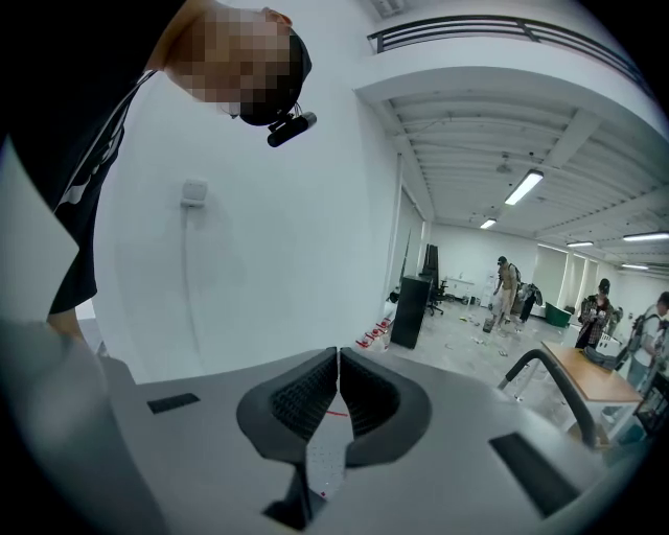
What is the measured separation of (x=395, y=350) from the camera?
81.67 inches

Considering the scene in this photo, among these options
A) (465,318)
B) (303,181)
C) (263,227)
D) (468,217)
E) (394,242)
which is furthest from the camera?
(468,217)

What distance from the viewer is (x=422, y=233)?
4.658m

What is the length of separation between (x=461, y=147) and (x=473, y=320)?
3826 mm

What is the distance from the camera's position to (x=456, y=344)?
7.317 feet

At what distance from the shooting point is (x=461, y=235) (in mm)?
4299

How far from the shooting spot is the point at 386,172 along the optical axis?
150.8 cm

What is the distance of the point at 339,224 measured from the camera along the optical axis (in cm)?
104.8

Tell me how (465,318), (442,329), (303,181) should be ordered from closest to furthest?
(303,181) → (442,329) → (465,318)

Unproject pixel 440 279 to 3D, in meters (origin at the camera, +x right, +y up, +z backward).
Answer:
(3.416, -0.272, -4.798)

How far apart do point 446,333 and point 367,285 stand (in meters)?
2.305

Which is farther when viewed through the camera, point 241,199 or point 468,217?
point 468,217

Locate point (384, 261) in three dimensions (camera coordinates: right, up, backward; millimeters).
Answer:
(548, 119, -1892)

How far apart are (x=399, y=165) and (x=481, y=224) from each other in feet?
12.777

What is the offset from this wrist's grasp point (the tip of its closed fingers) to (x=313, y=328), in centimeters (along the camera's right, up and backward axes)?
(-17.4, -33.9, -92.7)

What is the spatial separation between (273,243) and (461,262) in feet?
18.476

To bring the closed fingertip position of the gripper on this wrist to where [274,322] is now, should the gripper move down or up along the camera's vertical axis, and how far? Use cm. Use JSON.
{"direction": "down", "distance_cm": 21.5}

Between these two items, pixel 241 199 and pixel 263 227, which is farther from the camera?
pixel 263 227

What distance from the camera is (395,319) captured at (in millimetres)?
2250

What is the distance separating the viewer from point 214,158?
0.406 meters

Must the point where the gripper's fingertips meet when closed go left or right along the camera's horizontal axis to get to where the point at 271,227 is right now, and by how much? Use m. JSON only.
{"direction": "left", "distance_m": 0.301}

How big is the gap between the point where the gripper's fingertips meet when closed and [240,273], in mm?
634

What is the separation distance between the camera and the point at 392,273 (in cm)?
299.9

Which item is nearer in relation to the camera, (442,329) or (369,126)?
(369,126)

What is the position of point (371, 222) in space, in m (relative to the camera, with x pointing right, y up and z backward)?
(0.301, 0.465, -1.427)

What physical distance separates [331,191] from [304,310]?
761mm

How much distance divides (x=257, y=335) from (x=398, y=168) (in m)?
2.295
